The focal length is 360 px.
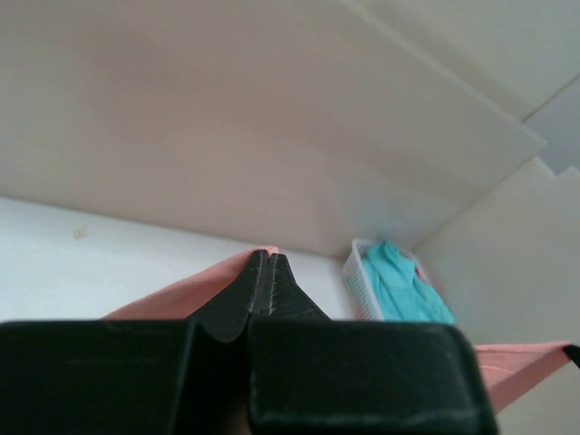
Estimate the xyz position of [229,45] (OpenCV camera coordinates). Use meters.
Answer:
(-0.077, -0.253, 0.511)

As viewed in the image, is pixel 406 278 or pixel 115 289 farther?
pixel 406 278

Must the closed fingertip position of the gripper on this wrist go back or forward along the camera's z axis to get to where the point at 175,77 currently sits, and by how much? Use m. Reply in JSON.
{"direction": "forward", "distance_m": 0.385}

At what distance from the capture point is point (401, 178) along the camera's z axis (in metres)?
0.815

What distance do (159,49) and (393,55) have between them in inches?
14.24

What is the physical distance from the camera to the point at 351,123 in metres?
0.663

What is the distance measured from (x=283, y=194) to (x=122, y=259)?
349 millimetres

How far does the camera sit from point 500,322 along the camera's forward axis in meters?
0.827

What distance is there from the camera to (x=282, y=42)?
0.521 m

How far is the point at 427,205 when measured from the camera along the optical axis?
92.2cm

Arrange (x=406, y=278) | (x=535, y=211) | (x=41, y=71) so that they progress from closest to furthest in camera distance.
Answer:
(x=41, y=71)
(x=535, y=211)
(x=406, y=278)

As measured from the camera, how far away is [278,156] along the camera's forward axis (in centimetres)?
69.2

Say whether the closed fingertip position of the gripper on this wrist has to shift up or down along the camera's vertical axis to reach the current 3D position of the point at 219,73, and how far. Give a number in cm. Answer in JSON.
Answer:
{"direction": "up", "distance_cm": 24.2}

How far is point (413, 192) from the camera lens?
86.8 cm

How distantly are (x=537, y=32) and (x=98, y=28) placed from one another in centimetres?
72.3

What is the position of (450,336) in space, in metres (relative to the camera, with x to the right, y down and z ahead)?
(0.016, 0.011, 0.034)

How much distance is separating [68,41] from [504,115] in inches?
31.19

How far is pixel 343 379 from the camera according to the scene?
0.102 feet

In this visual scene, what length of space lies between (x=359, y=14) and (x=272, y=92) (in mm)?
171

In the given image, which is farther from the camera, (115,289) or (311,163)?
(311,163)

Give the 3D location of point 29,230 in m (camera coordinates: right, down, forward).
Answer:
(-0.437, 0.017, 0.607)

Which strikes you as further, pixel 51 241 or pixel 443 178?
pixel 443 178

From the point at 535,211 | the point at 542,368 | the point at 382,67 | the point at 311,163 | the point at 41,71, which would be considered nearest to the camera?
the point at 542,368

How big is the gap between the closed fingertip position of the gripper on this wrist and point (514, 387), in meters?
0.432

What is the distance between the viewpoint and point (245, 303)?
9.1cm

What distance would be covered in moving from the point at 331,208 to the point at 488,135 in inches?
14.72

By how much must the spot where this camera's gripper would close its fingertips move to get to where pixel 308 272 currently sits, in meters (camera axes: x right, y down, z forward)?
(0.071, 0.116, 0.774)
